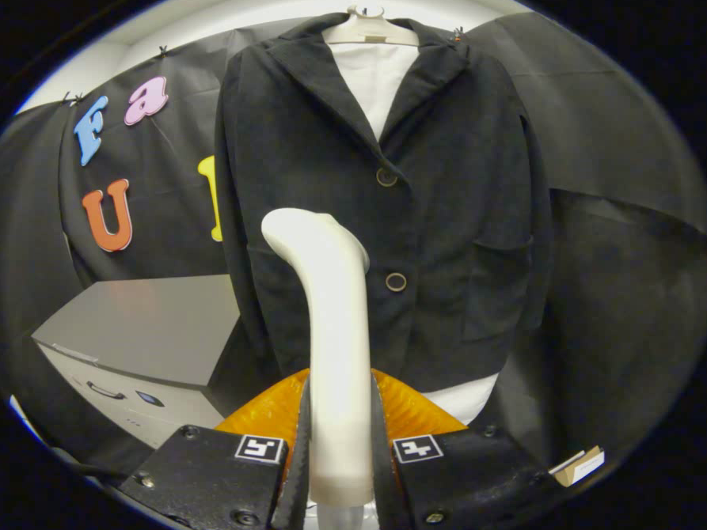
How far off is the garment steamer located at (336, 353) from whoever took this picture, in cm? 11.4 centimeters
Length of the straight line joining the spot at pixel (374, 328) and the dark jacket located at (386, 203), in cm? 15.4 centimeters
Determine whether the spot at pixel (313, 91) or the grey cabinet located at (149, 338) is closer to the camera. The spot at pixel (313, 91)
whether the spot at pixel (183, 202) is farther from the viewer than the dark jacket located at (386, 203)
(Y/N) Y
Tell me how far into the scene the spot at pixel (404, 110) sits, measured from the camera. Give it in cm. 20.9 centimeters
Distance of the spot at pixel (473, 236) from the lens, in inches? 9.9 inches
